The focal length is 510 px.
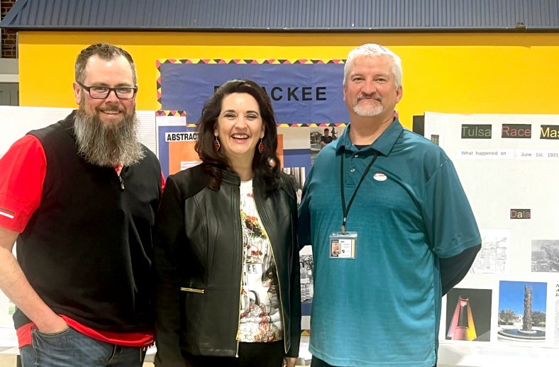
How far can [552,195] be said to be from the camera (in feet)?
9.14

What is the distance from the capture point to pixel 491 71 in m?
2.95

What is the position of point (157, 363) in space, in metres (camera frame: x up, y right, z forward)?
(-0.60, -0.40, 1.69)

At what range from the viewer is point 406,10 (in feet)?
9.71

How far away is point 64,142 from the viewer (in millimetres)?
1698

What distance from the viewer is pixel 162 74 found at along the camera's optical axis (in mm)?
2926

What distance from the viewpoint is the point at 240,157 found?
5.91 feet

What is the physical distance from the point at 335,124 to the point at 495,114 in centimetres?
88

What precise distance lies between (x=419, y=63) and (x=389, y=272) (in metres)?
1.66

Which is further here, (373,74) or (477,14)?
(477,14)

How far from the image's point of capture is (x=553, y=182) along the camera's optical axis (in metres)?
2.79

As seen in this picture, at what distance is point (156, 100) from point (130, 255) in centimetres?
150

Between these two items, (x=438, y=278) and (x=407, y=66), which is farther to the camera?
(x=407, y=66)

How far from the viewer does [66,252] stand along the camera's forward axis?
168 centimetres

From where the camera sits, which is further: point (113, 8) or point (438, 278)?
point (113, 8)

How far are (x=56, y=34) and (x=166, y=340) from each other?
7.16ft

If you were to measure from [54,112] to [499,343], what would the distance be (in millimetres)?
2758

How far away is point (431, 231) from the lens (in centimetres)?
179

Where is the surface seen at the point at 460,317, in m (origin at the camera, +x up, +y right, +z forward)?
(-0.74, 1.00, 2.80)

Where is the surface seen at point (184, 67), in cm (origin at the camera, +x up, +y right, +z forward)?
(66, -54, 291)

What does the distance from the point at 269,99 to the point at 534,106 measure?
6.16 feet
